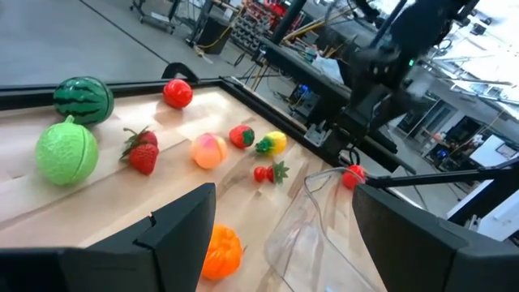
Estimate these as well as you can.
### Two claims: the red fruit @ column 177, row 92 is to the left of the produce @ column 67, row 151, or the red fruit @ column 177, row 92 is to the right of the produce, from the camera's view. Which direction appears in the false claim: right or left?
Left

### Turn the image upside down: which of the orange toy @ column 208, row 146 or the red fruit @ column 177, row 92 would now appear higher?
The orange toy

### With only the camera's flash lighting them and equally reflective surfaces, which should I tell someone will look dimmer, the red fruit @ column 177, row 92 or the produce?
The red fruit

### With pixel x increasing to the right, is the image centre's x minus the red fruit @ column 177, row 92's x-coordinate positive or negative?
Positive

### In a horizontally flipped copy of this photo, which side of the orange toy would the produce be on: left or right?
Right

